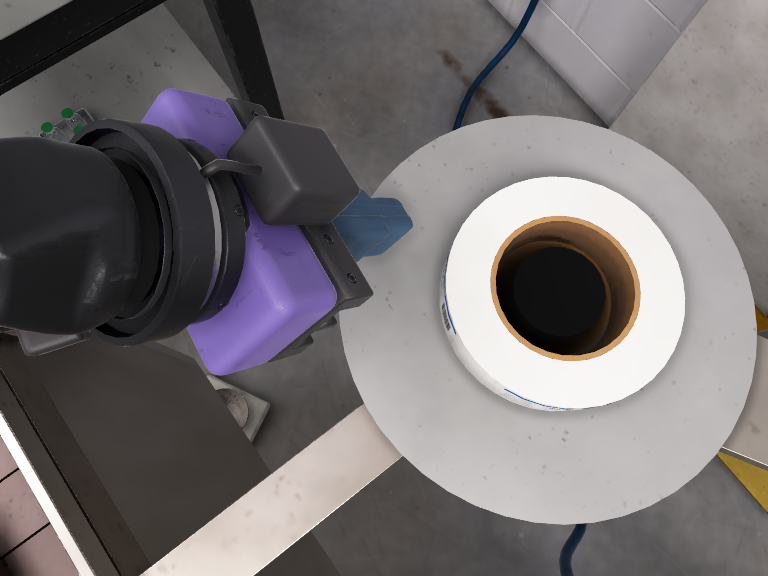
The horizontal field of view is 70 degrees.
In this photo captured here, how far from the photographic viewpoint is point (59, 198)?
13.6 cm

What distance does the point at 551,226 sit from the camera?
319 mm

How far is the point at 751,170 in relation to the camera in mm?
969

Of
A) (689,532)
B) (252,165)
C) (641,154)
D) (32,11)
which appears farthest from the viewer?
(689,532)

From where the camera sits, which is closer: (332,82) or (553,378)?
(553,378)

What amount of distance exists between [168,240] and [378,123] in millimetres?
1313

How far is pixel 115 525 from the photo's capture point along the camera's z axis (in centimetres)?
34.5

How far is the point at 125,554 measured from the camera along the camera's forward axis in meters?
0.334

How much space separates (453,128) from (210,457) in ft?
3.411

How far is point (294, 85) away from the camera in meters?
1.430

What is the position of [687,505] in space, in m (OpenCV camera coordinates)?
(0.648, 0.464, 1.182)

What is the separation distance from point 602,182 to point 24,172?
31.5 centimetres

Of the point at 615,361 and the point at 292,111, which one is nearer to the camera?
the point at 615,361

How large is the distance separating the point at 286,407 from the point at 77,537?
0.930 meters

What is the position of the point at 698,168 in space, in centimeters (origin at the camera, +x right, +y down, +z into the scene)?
(60.5, -23.0, 106.5)

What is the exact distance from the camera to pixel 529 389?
0.286m

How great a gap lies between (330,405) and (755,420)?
97.4 centimetres

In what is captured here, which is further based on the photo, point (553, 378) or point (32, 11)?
point (32, 11)

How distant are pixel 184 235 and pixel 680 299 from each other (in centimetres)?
26.2

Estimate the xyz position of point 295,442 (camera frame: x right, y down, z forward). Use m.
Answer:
(-0.192, 0.335, 1.201)

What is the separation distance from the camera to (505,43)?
1475 mm

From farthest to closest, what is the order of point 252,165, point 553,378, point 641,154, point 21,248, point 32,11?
point 32,11 → point 641,154 → point 553,378 → point 252,165 → point 21,248

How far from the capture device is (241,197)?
7.10 inches
